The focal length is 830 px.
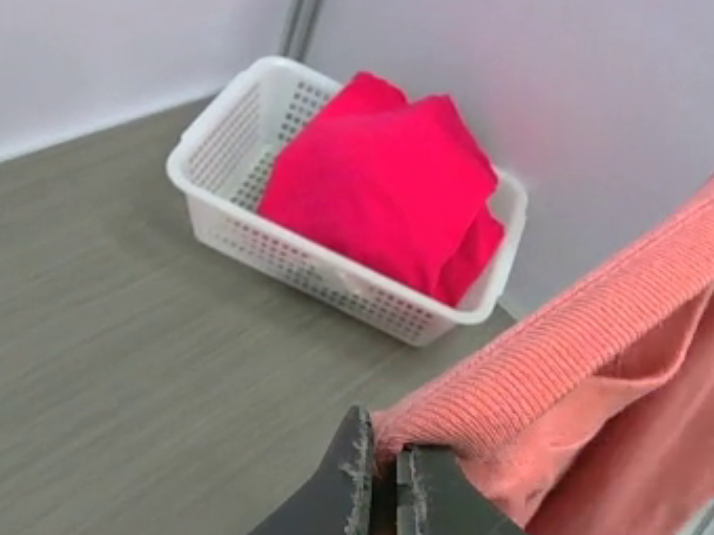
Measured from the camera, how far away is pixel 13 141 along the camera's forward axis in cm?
90.1

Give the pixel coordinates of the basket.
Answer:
[223, 189]

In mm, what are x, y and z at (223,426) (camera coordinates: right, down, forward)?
(-122, 147, 759)

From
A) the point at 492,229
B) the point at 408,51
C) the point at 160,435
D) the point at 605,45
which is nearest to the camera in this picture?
the point at 160,435

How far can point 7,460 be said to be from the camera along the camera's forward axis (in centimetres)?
68.0

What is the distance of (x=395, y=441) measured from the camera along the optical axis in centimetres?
12.1

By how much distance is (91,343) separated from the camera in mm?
777

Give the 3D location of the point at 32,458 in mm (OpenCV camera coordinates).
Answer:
(-268, 158, 688)

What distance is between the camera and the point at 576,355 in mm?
142

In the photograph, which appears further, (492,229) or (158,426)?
(492,229)

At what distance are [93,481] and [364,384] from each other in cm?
27.8

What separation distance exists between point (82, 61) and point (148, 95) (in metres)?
0.115

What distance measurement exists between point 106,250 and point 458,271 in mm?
361

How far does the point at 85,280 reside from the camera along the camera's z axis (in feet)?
2.697

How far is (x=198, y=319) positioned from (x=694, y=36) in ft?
1.806

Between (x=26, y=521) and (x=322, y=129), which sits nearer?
(x=26, y=521)

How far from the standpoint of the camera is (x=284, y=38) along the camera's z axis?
1.119 m

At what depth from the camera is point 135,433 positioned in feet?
2.397
